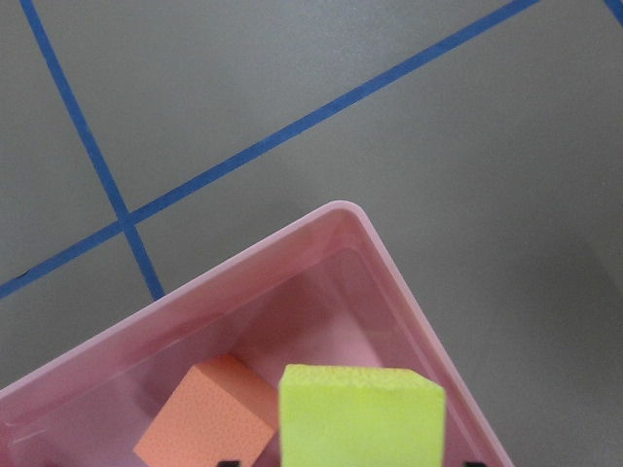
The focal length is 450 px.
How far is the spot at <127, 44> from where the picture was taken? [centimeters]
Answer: 37.1 centimeters
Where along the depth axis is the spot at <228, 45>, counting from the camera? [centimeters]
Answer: 35.8 centimeters
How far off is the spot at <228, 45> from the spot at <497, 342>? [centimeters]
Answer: 30.1 centimeters
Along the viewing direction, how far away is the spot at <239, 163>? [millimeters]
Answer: 344 millimeters
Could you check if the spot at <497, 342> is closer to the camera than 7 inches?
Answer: no
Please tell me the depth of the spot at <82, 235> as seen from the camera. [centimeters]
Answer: 35.4 centimeters
